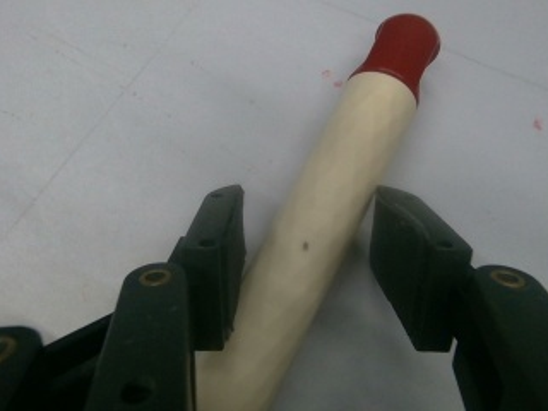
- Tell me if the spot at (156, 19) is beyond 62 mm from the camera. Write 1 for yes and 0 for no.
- 1
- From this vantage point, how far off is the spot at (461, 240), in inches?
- ~2.8 in
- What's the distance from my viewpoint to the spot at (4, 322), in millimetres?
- ~107 mm
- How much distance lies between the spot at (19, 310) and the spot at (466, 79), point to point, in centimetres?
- ~16.8 cm
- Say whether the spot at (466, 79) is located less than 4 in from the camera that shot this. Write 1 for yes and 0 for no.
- 0
